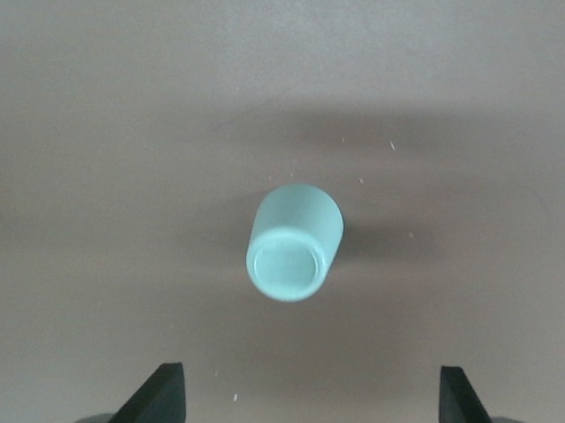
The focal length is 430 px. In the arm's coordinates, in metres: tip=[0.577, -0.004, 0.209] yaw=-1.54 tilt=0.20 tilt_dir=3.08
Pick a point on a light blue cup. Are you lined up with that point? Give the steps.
Light blue cup: pixel (295, 234)
Going straight down, the gripper lands at: (332, 222)
Gap right in the picture ≈ -0.023 m
Gap up in the picture ≈ 0.009 m (measured parallel to the ground, though from here the point appears below the landing spot)
Picture right, in the arm's axes = (cos(yaw), sin(yaw)) = (cos(-1.54), sin(-1.54)) = (0.031, -1.000)
Picture up, in the arm's axes = (-sin(yaw), cos(yaw)) = (1.000, 0.031)
Move = gap right · picture right + gap up · picture up = -0.023 · (0.031, -1.000) + 0.009 · (1.000, 0.031) = (0.008, 0.023) m
New position = tip + move = (0.577, -0.004) + (0.008, 0.023) = (0.585, 0.019) m
Distance to move = √(0.008² + 0.023²) = 0.024 m
Lined up (within 0.02 m)? 0.024 ≥ 0.02, so no
